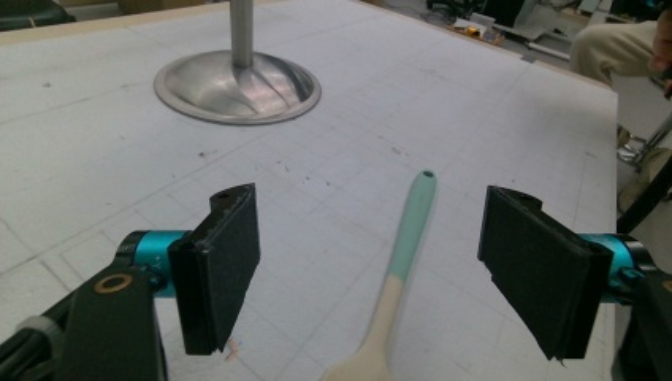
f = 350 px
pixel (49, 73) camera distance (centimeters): 28.6
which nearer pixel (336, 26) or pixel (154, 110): pixel (154, 110)
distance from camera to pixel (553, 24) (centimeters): 342.9
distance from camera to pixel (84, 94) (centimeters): 27.2
